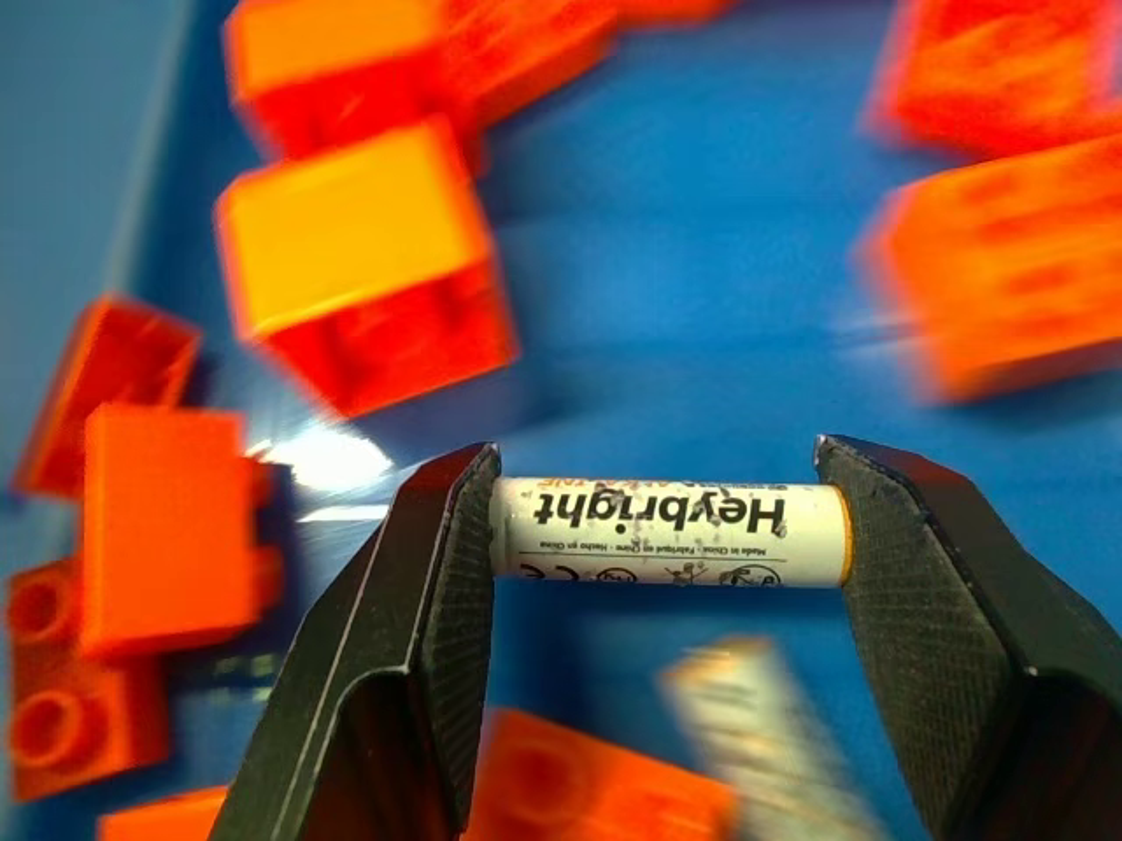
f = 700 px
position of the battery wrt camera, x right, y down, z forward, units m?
0.002, 0.015, 0.093

